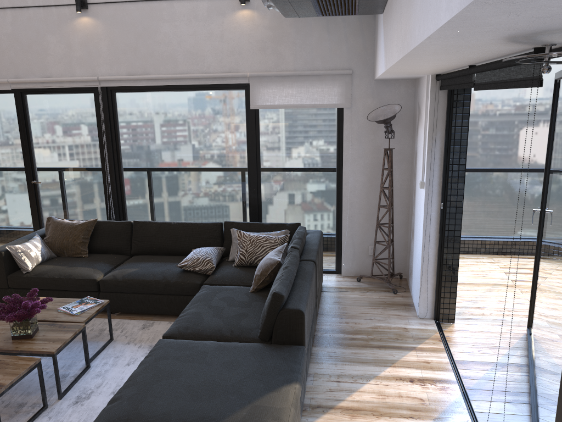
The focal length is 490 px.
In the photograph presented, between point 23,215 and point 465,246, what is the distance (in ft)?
17.6

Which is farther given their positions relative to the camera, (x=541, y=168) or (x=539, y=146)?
(x=539, y=146)

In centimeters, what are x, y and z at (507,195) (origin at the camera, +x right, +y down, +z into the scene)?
(277, -28, 595)

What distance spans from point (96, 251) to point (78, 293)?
721mm

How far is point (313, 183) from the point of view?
521cm

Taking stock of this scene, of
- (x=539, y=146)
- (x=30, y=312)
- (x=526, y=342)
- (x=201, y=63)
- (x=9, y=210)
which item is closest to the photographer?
(x=30, y=312)

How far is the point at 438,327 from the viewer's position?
4158 millimetres

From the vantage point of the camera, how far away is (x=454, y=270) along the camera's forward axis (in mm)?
4127

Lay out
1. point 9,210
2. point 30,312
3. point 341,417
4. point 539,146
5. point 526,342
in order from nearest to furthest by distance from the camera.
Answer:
1. point 341,417
2. point 30,312
3. point 526,342
4. point 9,210
5. point 539,146

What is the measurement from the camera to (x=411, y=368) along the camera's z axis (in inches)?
137

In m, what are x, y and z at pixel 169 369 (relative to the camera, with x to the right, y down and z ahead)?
(-0.65, 0.88, 2.83)

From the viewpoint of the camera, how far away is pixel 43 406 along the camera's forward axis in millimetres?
3081

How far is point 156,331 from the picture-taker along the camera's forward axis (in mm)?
4099

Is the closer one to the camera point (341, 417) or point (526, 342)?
point (341, 417)

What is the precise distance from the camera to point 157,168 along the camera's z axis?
5.42m

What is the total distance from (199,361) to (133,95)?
339cm

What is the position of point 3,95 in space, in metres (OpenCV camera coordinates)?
(-3.11, -1.38, 5.45)

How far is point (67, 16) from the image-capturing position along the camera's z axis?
507cm

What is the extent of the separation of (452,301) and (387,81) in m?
2.18

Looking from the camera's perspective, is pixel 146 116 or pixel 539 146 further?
pixel 539 146

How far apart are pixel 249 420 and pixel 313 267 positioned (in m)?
1.72

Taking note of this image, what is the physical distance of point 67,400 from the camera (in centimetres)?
318

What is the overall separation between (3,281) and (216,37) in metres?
3.10
